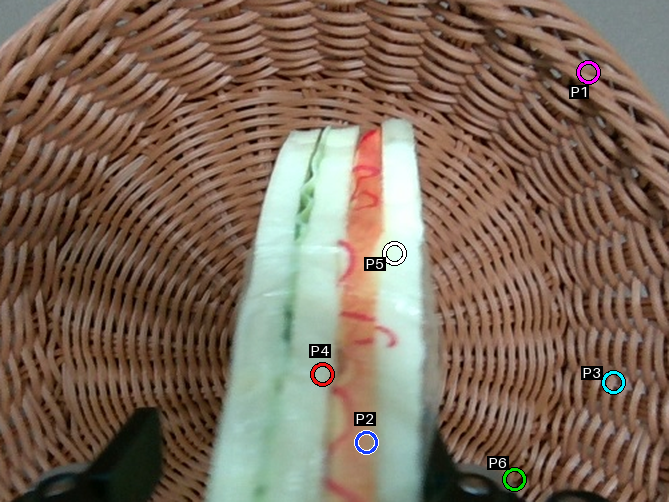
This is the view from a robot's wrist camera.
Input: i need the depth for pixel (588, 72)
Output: Approx. 16.5 cm.
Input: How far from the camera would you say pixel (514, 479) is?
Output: Approx. 21.8 cm.
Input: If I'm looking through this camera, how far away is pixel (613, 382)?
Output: Approx. 20.1 cm.
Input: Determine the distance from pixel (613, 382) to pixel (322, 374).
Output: Approx. 13.7 cm.
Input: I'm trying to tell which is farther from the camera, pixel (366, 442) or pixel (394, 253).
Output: Pixel (394, 253).
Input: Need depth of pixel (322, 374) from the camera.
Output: Approx. 12.4 cm.
